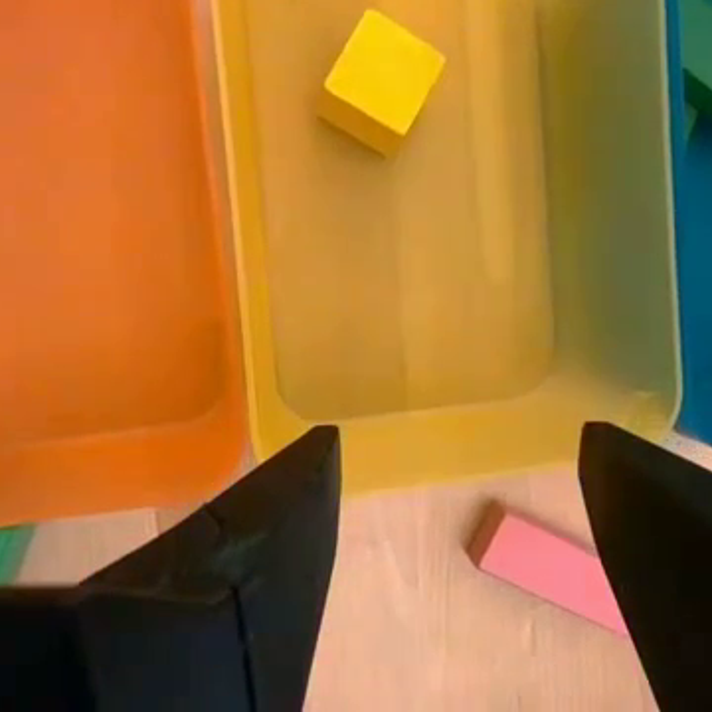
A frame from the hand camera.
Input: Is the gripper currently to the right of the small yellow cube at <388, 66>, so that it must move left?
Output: Yes.
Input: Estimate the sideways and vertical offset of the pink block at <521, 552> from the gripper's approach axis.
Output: 1.5 inches to the right, 4.0 inches down.
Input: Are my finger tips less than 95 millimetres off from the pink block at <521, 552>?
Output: No.
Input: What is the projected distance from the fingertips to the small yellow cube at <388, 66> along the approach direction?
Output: About 4.9 inches.
